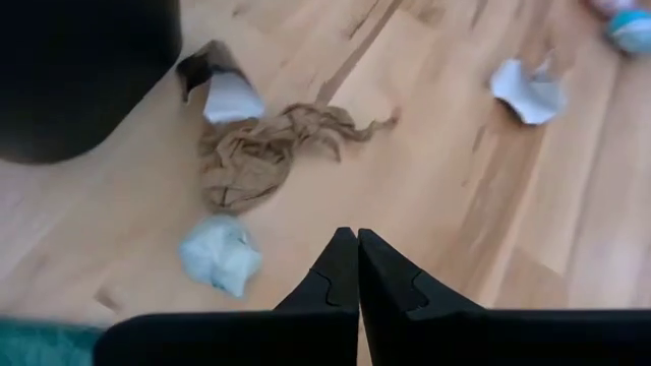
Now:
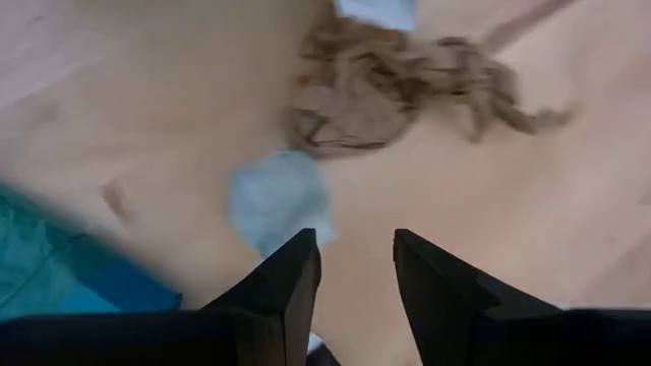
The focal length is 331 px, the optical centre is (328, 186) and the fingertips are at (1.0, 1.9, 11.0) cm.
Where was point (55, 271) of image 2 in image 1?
[81, 356]
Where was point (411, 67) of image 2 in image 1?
[264, 135]
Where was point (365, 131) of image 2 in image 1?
[256, 184]
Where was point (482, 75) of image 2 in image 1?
[323, 118]
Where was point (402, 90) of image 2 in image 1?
[273, 149]
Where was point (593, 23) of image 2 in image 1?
[384, 58]
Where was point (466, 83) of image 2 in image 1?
[302, 131]
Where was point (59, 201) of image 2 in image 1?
[67, 315]
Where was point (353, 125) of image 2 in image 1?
[247, 183]
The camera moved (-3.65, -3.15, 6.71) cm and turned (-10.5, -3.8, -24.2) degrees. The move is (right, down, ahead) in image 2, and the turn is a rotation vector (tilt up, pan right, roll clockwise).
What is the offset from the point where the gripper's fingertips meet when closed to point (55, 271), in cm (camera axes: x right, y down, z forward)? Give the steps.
In image 1: (81, 356)
Lens distortion: small
Corrected for the turn = (81, 356) rotated by (10.5, 3.8, 24.2) degrees = (92, 183)
Parallax in y = 183 - 271 = -88 px
Pixels from centre = 183 - 186 = -3 px
Depth = (focal length · move down - pixels from centre · move ahead) / parallax = (331 · (-3.15) - (-3) · 6.71) / (-88) = (-1042.65 - (-20.13)) / (-88) = -1022.52 / (-88) = 11.6 cm
Right of the camera = (x - centre x) · depth / focal length = (55 - 328) · 11.6 / 331 = -9.6 cm
Down from the camera = (y - centre y) · depth / focal length = (271 - 186) · 11.6 / 331 = 3.0 cm
From the fingertips = (right, down, depth) - fingertips = (-9.6, 3.0, 11.6) - (1.0, 1.9, 11.0) = (-10.6, 1.1, 0.6) cm
Would closing now pinch that exact spot? no
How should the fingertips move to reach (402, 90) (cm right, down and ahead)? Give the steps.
In image 1: (273, 149)
Lens distortion: small
Corrected for the turn = (273, 149) rotated by (10.5, 3.8, 24.2) degrees = (326, 72)
Parallax in x = 326 - 402 = -76 px
Pixels from centre = 326 - 328 = -2 px
Depth = (focal length · move right - pixels from centre · move ahead) / parallax = (331 · (-3.65) - (-2) · 6.71) / (-76) = (-1208.15 - (-13.42)) / (-76) = -1194.73 / (-76) = 15.7 cm
Right of the camera = (x - centre x) · depth / focal length = (402 - 328) · 15.7 / 331 = 3.5 cm
Down from the camera = (y - centre y) · depth / focal length = (90 - 186) · 15.7 / 331 = -4.6 cm
From the fingertips = (right, down, depth) - fingertips = (3.5, -4.6, 15.7) - (1.0, 1.9, 11.0) = (2.5, -6.5, 4.7) cm
Would closing now pinch that exact spot? no
